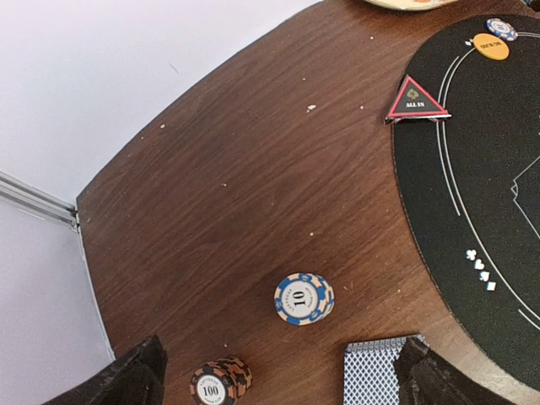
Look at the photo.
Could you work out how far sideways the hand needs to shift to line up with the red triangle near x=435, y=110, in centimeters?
15.1 cm right
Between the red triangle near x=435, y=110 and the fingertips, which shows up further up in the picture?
The red triangle near x=435, y=110
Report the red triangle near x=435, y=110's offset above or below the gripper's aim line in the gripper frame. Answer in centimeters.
7.9 cm up
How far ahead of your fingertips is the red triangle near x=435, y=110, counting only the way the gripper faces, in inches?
About 7.6 in
